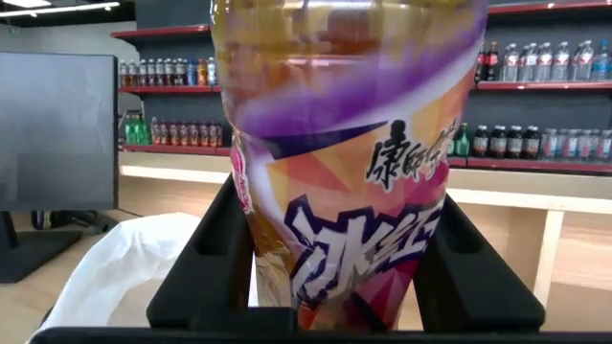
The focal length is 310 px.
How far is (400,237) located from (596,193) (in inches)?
19.27

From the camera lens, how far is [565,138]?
1537 millimetres

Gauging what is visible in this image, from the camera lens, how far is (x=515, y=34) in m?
1.719

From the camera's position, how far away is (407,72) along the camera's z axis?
5.7 cm

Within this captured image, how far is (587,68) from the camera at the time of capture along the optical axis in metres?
1.530

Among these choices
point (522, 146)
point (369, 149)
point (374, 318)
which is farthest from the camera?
point (522, 146)

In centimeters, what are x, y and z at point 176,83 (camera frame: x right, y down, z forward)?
(-80.9, -55.0, 194.3)

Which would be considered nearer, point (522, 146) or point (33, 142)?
point (33, 142)

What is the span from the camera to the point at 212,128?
187.0 cm

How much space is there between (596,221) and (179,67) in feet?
6.621

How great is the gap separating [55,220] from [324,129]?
2.856 ft

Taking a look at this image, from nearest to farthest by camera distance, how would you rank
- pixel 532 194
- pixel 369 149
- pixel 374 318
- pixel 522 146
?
pixel 369 149 < pixel 374 318 < pixel 532 194 < pixel 522 146

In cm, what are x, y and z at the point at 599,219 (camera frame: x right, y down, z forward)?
(44.4, 7.3, 47.8)

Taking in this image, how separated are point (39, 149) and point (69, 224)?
9.06 inches

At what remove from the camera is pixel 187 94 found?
6.904ft

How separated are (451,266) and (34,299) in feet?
2.075

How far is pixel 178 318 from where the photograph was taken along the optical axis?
0.061 meters

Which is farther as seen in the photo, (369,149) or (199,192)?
(199,192)

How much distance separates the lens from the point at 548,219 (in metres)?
0.406

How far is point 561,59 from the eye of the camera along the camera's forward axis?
5.079ft

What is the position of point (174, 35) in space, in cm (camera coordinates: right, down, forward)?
(-81.1, -83.9, 191.7)

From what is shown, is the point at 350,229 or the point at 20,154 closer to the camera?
the point at 350,229

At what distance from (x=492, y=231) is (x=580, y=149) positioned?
1.436 meters
